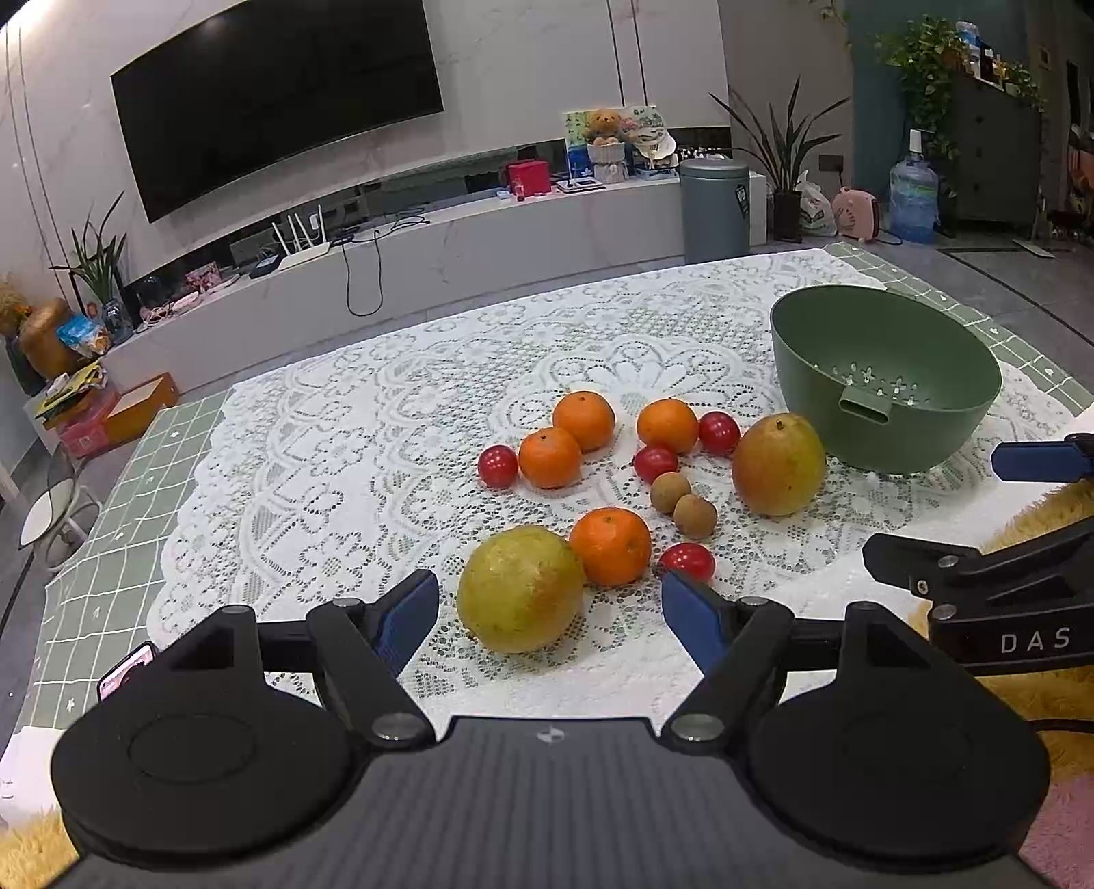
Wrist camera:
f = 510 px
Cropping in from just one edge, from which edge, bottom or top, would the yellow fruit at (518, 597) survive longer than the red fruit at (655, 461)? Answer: top
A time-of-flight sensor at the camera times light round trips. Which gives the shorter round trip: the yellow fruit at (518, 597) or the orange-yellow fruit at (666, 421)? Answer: the yellow fruit
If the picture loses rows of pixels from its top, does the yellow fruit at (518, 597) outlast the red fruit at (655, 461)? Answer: yes
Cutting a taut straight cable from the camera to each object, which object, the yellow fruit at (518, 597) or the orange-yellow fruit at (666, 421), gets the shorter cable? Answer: the yellow fruit
